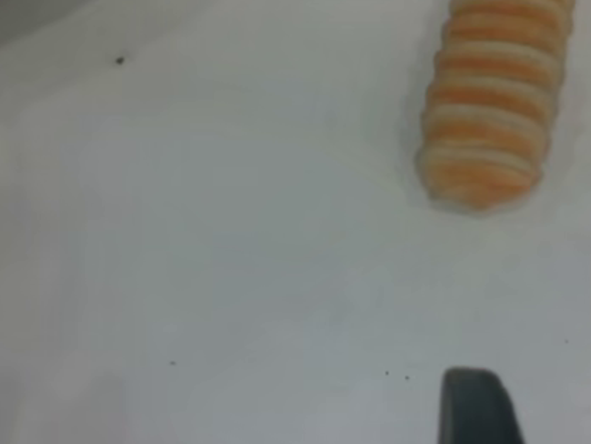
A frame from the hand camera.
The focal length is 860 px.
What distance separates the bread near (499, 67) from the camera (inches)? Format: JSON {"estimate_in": 16.2}
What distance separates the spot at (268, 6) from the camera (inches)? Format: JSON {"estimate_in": 18.9}
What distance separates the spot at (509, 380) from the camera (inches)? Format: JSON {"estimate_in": 16.1}
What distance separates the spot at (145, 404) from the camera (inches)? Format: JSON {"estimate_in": 16.6}
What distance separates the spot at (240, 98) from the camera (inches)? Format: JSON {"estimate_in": 18.4}
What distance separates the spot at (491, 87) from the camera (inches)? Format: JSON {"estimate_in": 16.1}
